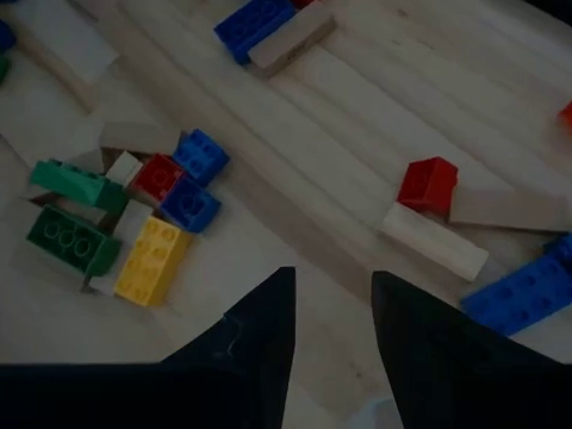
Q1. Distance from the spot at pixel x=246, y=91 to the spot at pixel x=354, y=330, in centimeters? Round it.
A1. Around 22 cm.

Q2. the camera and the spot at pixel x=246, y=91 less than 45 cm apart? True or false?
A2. True

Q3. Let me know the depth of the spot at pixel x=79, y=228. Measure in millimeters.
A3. Looks like 300 mm.

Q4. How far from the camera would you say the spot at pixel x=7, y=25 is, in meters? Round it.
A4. I'd say 0.42 m.

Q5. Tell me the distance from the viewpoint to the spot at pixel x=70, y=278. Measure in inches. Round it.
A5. The camera is 12 in from the spot at pixel x=70, y=278.

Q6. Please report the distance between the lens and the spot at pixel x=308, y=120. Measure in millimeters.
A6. I'd say 320 mm.

